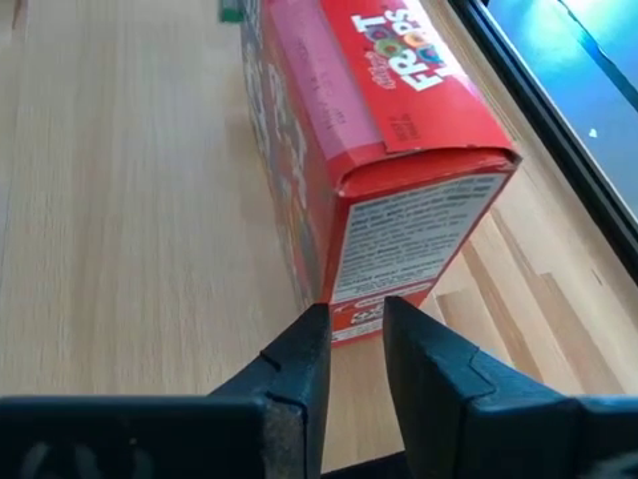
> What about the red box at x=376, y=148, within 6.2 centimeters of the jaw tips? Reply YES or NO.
YES
